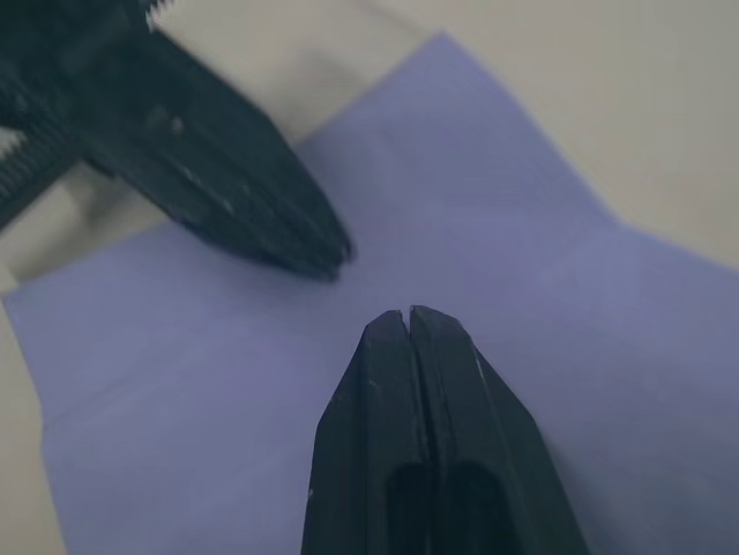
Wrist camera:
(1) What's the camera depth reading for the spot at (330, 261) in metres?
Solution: About 0.104 m.
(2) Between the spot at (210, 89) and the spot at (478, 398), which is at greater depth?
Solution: The spot at (210, 89).
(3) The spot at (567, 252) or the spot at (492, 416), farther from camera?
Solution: The spot at (567, 252).
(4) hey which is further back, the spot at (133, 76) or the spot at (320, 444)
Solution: The spot at (133, 76).
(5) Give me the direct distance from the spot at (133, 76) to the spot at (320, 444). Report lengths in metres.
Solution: About 0.089 m.
